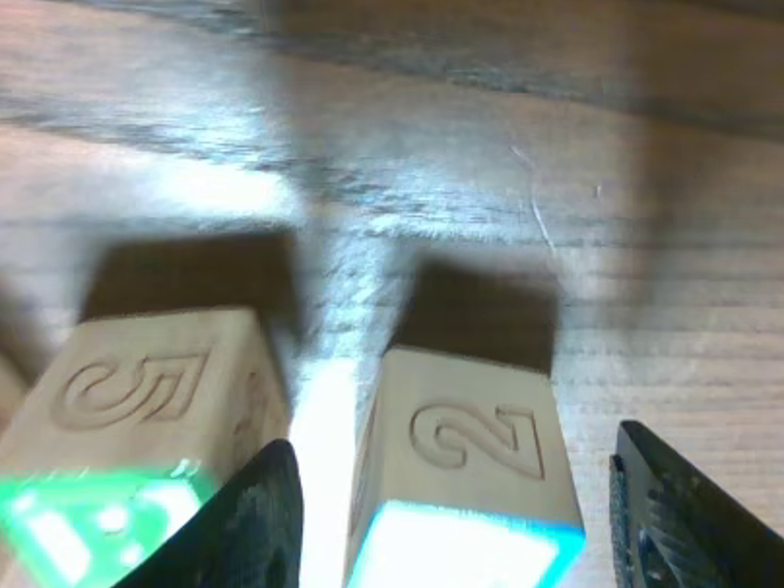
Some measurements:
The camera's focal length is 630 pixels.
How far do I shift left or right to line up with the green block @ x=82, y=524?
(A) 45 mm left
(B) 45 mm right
A

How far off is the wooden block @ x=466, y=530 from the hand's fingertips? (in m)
0.012 m

